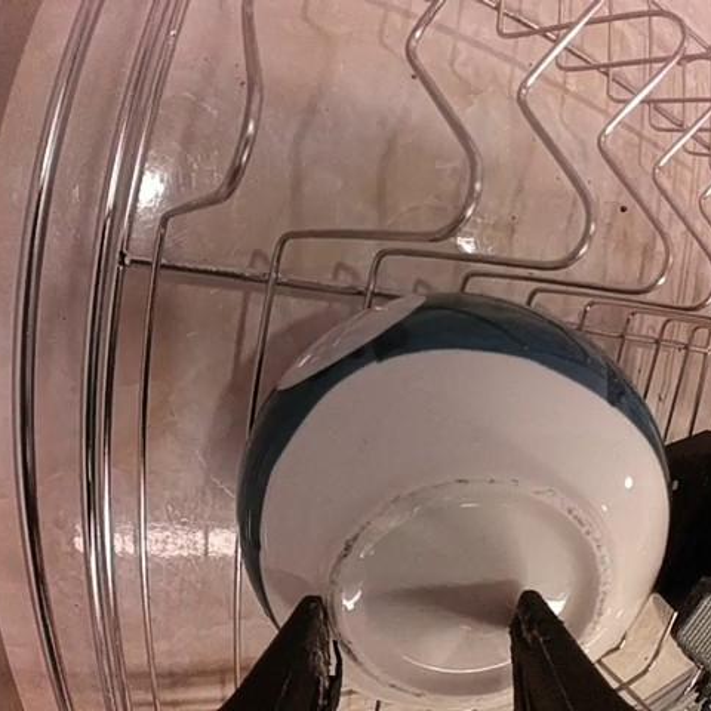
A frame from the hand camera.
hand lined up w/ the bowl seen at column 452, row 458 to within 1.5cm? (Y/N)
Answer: N
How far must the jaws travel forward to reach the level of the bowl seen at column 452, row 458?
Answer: 1.0cm
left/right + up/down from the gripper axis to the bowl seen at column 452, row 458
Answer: right: 0.6cm, up: 3.2cm
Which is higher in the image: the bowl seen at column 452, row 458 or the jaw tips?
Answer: the bowl seen at column 452, row 458
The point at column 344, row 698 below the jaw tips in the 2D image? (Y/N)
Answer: Y
